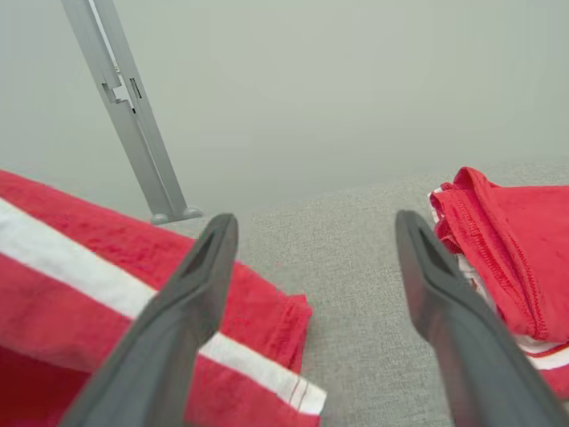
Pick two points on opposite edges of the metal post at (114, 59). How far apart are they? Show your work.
Real span ~ 8.0 cm
Edges: (89, 69), (131, 53)
Span in the image = sqrt((131 - 89)**2 + (69 - 53)**2) = 45 px
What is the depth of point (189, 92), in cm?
69.5
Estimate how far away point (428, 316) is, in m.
0.086
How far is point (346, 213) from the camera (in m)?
0.419
